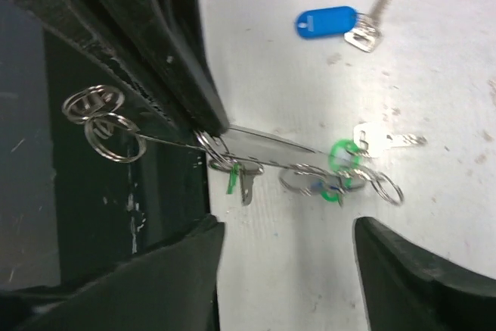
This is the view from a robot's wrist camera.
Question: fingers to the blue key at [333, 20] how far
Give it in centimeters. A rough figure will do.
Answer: 18 cm

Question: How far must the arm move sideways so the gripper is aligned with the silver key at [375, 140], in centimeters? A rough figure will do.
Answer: right: 7 cm

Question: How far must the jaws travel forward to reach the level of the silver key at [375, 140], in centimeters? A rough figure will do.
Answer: 10 cm

